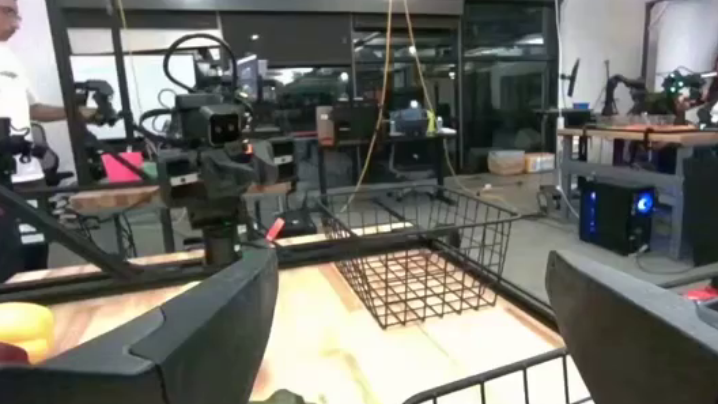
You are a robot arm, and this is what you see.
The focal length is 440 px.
- The surface at <521, 30> and the surface at <78, 37>: which one is nearer to the camera? Return JSON.
- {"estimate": "surface at <78, 37>"}
- In terms of depth, which comes first from the camera: the surface at <140, 49> or the surface at <472, 151>? Return JSON.
- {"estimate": "surface at <140, 49>"}
- what depth is the surface at <329, 159> at
In feet, please. Return JSON.
- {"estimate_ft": 14.8}
- camera to the surface at <347, 4> distance pls
In feet, please. Return JSON.
- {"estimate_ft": 14.2}
- Range to the surface at <308, 135> (feet)? Return JSON.
- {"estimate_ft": 14.4}
- If you stretched a string from the surface at <472, 151> straight to the surface at <329, 159>, how long would it be (feet)? Return JSON.
- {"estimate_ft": 5.5}
